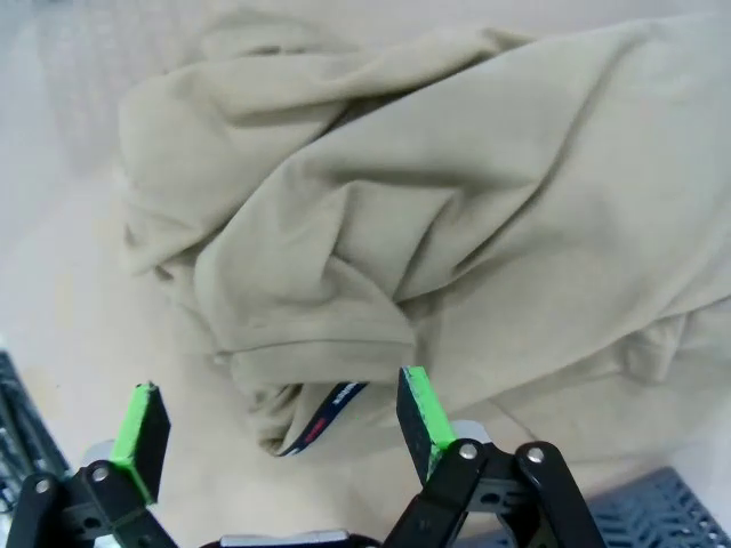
Operator: Which is more close to camera, point (503, 381) or point (486, 496)? Reply in plain English.
Robot: It looks like point (486, 496) is nearer.
Operator: Please compare point (426, 304) and point (626, 293) and say which is nearer to the camera. Reply in plain English.
Robot: Point (626, 293) is closer to the camera.
Operator: Which is closest to the camera between point (435, 308) and point (444, 465)? Reply in plain English.
Robot: The nearer one is point (444, 465).
Operator: Give me the range from the camera to point (539, 296). (in millimeters) Reply in plain English.
Robot: I'd say 157 mm.
Operator: How far apart are point (435, 308) and point (486, 496) in real space, point to point in millimeters? Reply in plain English.
Robot: My estimate is 94 mm.
Operator: How far from point (426, 304) is point (626, 293) in millimeters? Reply in plain English.
Robot: About 85 mm apart.
Operator: how far away is point (539, 296) from point (444, 465)
(in millimeters) Reply in plain English.
Robot: Roughly 91 mm.
